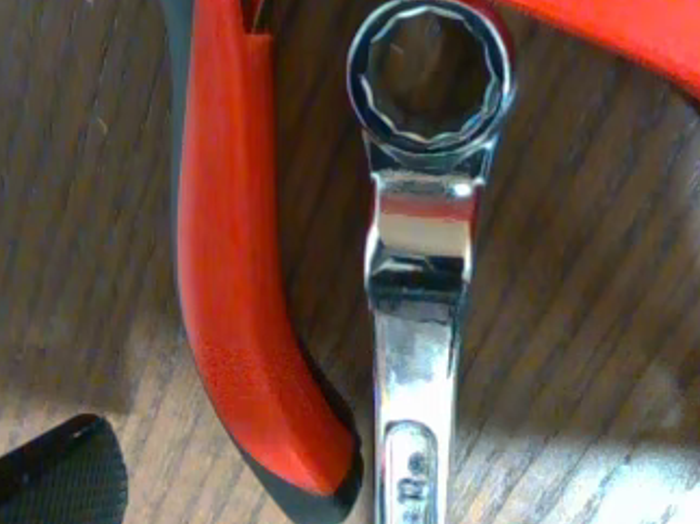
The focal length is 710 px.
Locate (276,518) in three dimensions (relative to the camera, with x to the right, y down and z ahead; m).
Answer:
(-0.011, 0.040, 0.114)

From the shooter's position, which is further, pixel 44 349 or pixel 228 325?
pixel 44 349

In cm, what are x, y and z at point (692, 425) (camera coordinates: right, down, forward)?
(4.6, 2.2, 9.2)

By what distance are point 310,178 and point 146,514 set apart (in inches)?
2.57

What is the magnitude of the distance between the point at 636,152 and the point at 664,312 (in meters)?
0.022

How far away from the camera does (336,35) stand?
8.2 centimetres

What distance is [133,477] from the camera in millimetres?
117

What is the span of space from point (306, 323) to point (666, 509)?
5.7 cm

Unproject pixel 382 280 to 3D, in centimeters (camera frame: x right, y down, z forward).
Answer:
(0.4, 0.2, 8.4)

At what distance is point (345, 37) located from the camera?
0.270 feet

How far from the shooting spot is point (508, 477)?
0.334ft

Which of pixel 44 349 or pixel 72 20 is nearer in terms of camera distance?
pixel 72 20

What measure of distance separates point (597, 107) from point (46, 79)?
7.0cm

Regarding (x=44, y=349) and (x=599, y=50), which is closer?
(x=599, y=50)

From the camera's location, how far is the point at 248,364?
9.0 centimetres

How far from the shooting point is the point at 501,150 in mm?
84

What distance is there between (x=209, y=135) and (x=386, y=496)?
0.179 feet

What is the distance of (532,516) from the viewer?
0.339 feet

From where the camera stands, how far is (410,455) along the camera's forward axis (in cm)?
9.6

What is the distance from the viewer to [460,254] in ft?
0.267

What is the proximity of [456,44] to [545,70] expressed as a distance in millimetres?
11
